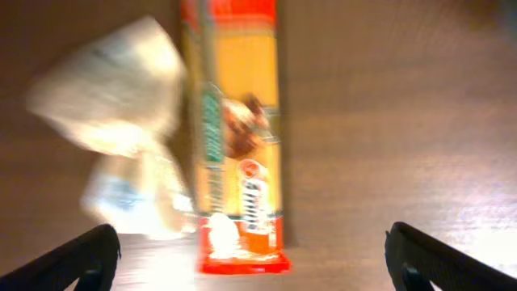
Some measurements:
- the pale crinkled bag located at <113, 105> sideways correction (centimetres): left: 14
- the pasta packet located at <238, 138> left-right offset from the fingertips (centimetres): left: 2
- the pasta packet located at <238, 138> ahead of fingertips along the gripper's axis (centimetres): 16
- TCP to the pale crinkled bag located at <113, 105> along tool axis (centimetres): 18
